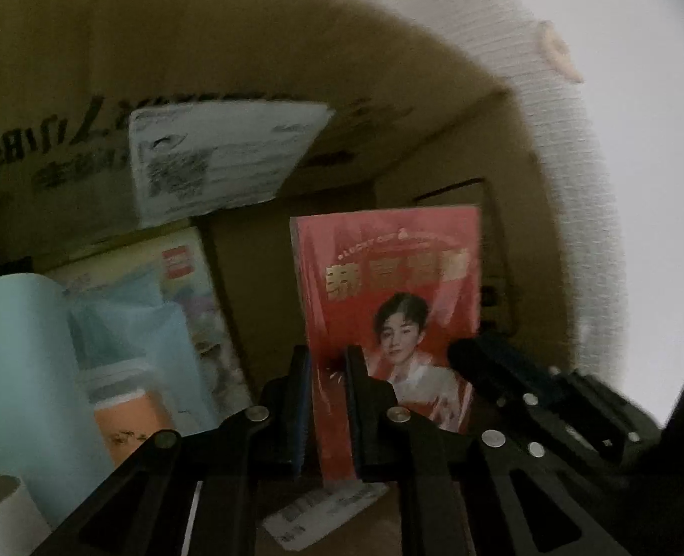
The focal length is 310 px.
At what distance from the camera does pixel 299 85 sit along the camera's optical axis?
95 mm

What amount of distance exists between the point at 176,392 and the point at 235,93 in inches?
5.81

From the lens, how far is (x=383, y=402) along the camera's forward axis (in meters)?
0.087

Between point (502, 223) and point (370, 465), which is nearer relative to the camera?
point (370, 465)

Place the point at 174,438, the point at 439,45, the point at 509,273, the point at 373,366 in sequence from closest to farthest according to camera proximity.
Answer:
the point at 174,438, the point at 439,45, the point at 373,366, the point at 509,273

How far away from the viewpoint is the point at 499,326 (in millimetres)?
190

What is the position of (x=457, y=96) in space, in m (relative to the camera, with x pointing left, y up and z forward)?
(-0.060, 0.094, 0.131)

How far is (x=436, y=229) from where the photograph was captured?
5.36 inches

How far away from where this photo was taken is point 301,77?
0.299ft

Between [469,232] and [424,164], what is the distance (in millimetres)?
83

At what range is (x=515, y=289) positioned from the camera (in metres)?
0.176

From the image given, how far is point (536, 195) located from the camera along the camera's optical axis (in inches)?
5.96

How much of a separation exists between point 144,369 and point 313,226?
117 millimetres

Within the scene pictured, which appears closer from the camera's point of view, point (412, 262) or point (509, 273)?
point (412, 262)

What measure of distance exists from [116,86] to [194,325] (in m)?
0.168

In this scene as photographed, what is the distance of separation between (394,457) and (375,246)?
0.277 ft

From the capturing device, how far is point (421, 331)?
0.142m

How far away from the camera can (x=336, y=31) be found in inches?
2.83

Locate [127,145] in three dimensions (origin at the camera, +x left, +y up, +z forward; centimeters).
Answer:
(7.7, 4.8, 8.3)

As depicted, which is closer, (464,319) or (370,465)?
(370,465)

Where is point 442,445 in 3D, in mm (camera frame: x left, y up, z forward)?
(-25, -41, 64)

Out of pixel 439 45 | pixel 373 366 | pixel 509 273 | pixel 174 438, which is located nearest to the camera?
pixel 174 438

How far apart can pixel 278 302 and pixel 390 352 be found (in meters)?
0.131
